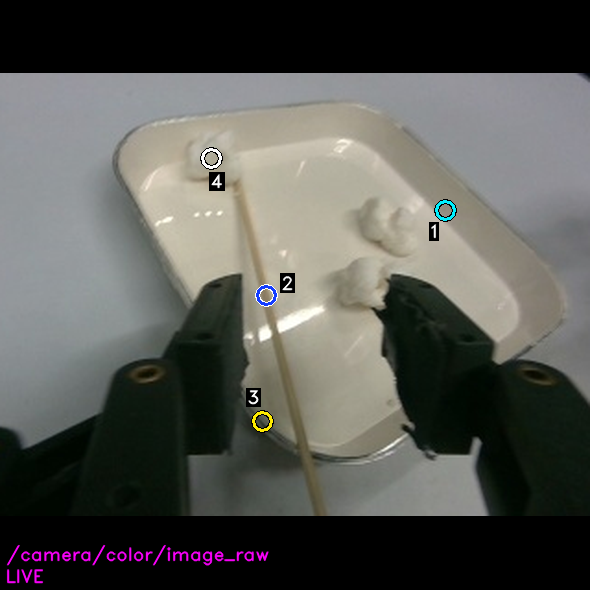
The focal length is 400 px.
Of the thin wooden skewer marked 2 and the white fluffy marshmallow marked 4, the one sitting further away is the white fluffy marshmallow.
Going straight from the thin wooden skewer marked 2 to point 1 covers one hundred ten millimetres.
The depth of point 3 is one hundred seven millimetres.
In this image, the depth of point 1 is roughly two hundred three millimetres.
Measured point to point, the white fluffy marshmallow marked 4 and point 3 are one hundred sixteen millimetres apart.
